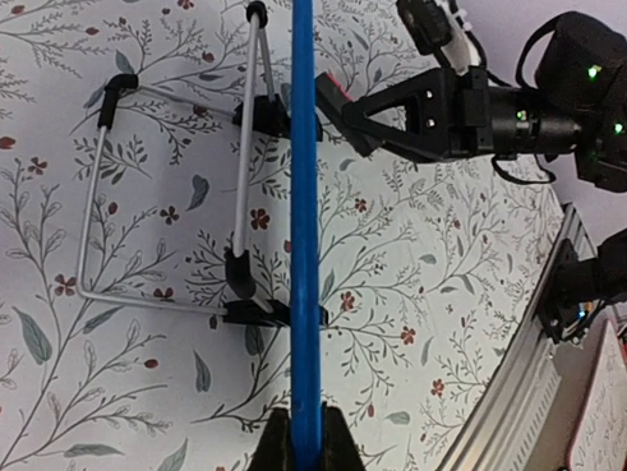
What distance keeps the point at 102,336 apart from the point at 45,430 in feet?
0.218

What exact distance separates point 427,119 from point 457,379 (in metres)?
0.252

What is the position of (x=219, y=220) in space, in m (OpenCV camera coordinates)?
(-0.065, -0.010, 0.294)

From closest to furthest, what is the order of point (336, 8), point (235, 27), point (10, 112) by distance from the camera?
point (10, 112)
point (235, 27)
point (336, 8)

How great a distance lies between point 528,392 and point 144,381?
44.1cm

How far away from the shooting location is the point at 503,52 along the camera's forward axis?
2.174 feet

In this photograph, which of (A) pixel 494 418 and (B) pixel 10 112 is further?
(A) pixel 494 418

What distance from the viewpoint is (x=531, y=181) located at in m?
0.590

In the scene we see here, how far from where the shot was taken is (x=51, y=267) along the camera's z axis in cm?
22.0

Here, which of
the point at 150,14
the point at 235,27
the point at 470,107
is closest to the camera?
the point at 470,107

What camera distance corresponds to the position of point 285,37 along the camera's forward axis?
383mm

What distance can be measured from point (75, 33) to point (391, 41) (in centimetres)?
36.9

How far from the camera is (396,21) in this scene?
51.7cm

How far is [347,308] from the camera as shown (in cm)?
34.0

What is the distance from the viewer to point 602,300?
54.0 centimetres

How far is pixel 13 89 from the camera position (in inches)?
8.83

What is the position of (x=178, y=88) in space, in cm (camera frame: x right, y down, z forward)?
(-10.1, -10.9, 30.1)

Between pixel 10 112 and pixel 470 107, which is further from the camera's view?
pixel 470 107

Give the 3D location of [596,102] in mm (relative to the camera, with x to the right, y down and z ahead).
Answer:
(217, -97, 272)

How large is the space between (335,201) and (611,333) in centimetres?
67.3

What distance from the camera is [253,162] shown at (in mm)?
325

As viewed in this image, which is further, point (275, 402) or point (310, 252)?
point (275, 402)

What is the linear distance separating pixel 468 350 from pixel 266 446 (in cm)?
38.4
